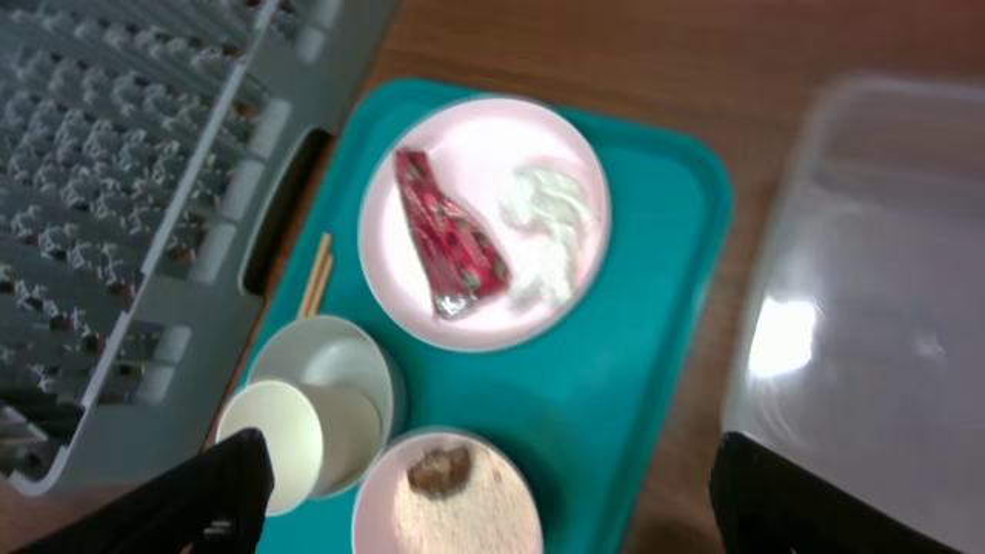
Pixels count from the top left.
Locate the red wrapper relative to the gripper fingertips. Express the answer as x, y, z in inches on the camera axes x right, y down, z forward.
Answer: (-0.6, -1.5, 9.8)
Relative to the camera, where is the small brown food scrap? Axes are x right, y down, z forward; units are inches.
Answer: (-1.2, 5.1, 12.7)
